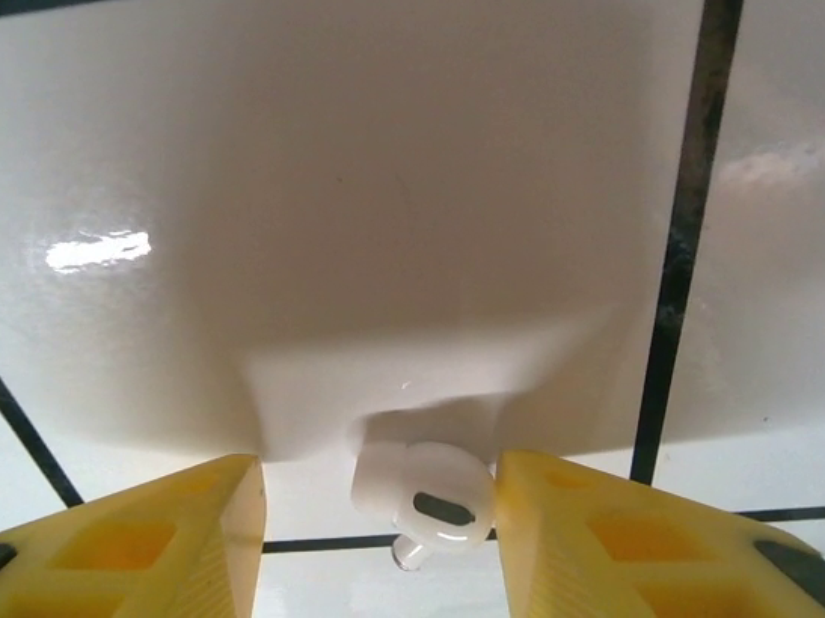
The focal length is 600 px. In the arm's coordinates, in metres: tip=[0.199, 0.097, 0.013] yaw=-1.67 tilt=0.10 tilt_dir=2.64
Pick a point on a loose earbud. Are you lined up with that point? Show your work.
Loose earbud: pixel (430, 495)
Going straight down, the gripper lands at: (379, 482)
Gap right in the picture ≈ 0.008 m
Gap up in the picture ≈ 0.004 m
Picture right, in the arm's axes = (cos(yaw), sin(yaw)) = (cos(-1.67), sin(-1.67)) = (-0.099, -0.995)
Picture up, in the arm's axes = (-sin(yaw), cos(yaw)) = (0.995, -0.099)
Move = gap right · picture right + gap up · picture up = 0.008 · (-0.099, -0.995) + 0.004 · (0.995, -0.099) = (0.003, -0.008) m
Goal = tip + move = (0.199, 0.097) + (0.003, -0.008) = (0.202, 0.089) m
Distance to move = √(0.003² + (-0.008)²) = 0.009 m
Lined up (within 0.02 m)? 0.009 < 0.02, so yes
